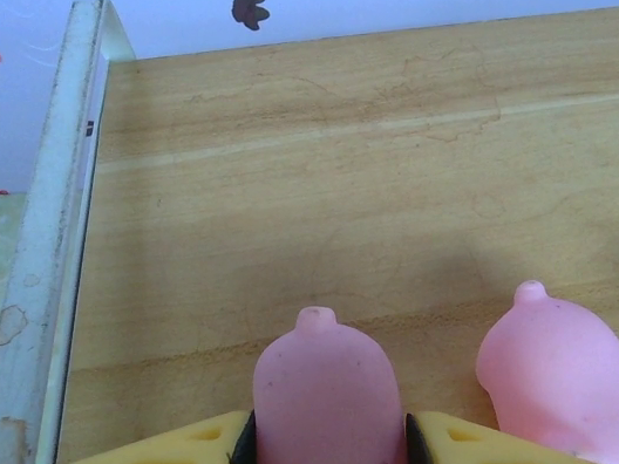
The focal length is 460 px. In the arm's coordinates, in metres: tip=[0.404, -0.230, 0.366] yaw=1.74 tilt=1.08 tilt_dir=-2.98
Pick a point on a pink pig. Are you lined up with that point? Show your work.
Pink pig: at (327, 425)
Going straight down, the gripper lands at: (334, 404)
Offset right in the image: about -0.001 m
Offset up in the image: about -0.008 m
Image right, in the arm's axes = (cos(yaw), sin(yaw)) = (cos(1.74), sin(1.74)) = (-0.168, 0.986)
Image up, in the arm's axes = (-sin(yaw), cos(yaw)) = (-0.986, -0.168)
Move = offset right * image right + offset up * image up = -0.001 * (-0.168, 0.986) + (-0.008) * (-0.986, -0.168) = (0.008, 0.000) m
New position = tip + move = (0.404, -0.230) + (0.008, 0.000) = (0.412, -0.230) m
Length of the move = sqrt(0.008^2 + 0.000^2) = 0.008 m
Lined up (within 0.02 m)? 0.008 < 0.02, so yes
